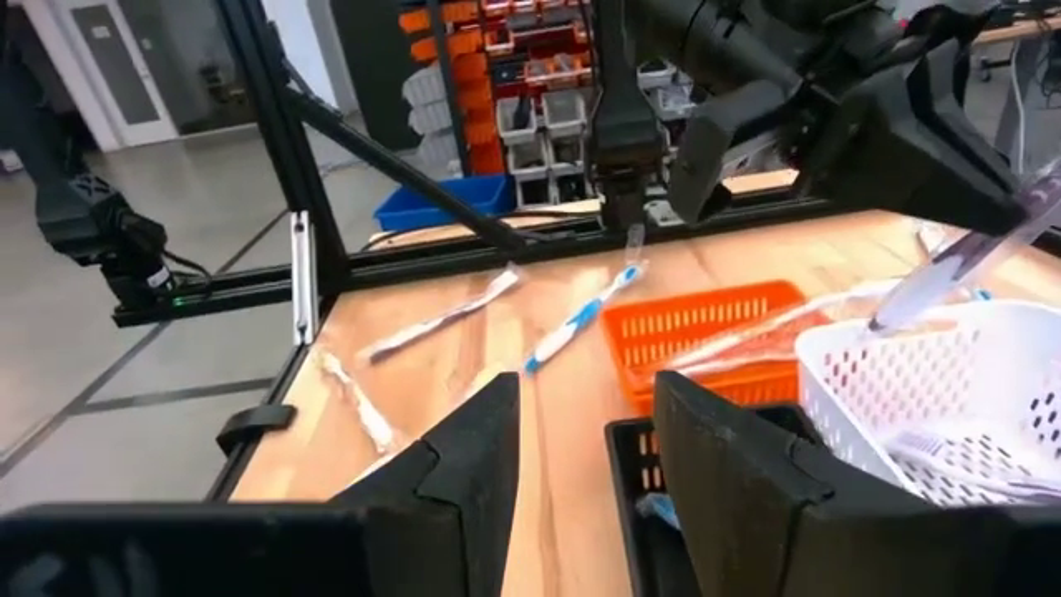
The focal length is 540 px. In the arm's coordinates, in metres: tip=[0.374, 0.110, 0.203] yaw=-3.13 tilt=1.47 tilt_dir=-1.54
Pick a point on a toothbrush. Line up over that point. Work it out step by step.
Toothbrush: at (554, 340)
Where the gripper would land: below the image
Gap right in the image ≈ -0.026 m
Gap up in the image ≈ 0.322 m
Image right, in the arm's axes = (cos(yaw), sin(yaw)) = (cos(-3.13), sin(-3.13)) = (-1.000, -0.012)
Image up, in the arm's axes = (-sin(yaw), cos(yaw)) = (0.012, -1.000)
Move = gap right × image right + gap up × image up = -0.026 × (-1.000, -0.012) + 0.322 × (0.012, -1.000) = (0.030, -0.322) m
Goal = tip + move = (0.374, 0.110) + (0.030, -0.322) = (0.404, -0.212) m
Length of the move = √(0.030² + (-0.322)²) = 0.323 m
Lined up already (within 0.02 m)? 0.323 ≥ 0.02, so no
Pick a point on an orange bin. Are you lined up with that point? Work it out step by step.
Orange bin: at (654, 329)
Where the gripper would land: below the image
Gap right in the image ≈ 0.056 m
Gap up in the image ≈ 0.280 m
Image right, in the arm's axes = (cos(yaw), sin(yaw)) = (cos(-3.13), sin(-3.13)) = (-1.000, -0.012)
Image up, in the arm's axes = (-sin(yaw), cos(yaw)) = (0.012, -1.000)
Move = gap right × image right + gap up × image up = 0.056 × (-1.000, -0.012) + 0.280 × (0.012, -1.000) = (-0.053, -0.281) m
Goal = tip + move = (0.374, 0.110) + (-0.053, -0.281) = (0.321, -0.171) m
Length of the move = √((-0.053)² + (-0.281)²) = 0.286 m
Lined up (within 0.02 m)? 0.286 ≥ 0.02, so no
